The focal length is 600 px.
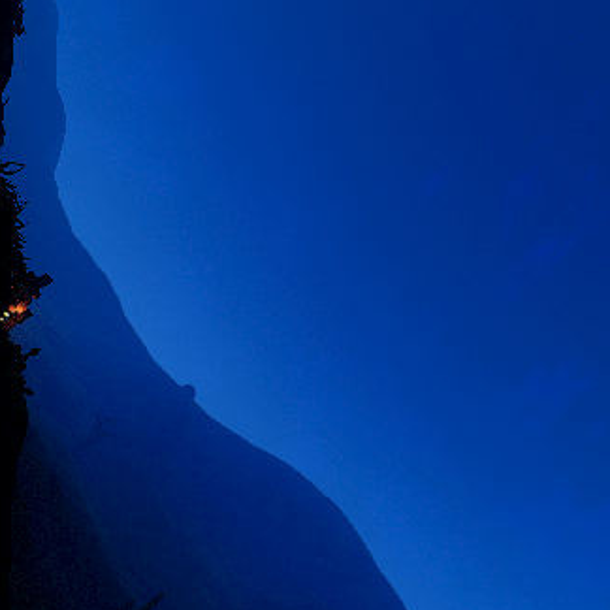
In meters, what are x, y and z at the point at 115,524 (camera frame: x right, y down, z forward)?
(-19.75, 23.10, 63.43)

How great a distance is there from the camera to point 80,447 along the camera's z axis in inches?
2712

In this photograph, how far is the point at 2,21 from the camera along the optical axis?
1330cm

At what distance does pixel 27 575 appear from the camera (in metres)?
22.5

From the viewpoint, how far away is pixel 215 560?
7521 cm

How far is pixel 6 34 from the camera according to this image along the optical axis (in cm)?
1362

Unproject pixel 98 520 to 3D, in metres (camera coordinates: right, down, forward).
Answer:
(-20.83, 21.98, 61.47)

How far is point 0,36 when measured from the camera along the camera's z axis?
13.3m

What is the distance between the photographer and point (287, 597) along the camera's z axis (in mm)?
77493

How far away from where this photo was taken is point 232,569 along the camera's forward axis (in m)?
78.1

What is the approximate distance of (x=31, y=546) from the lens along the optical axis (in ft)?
75.5

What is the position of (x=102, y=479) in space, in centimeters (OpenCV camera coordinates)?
(-2325, 2022, 6998)

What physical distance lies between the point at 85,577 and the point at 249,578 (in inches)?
1882
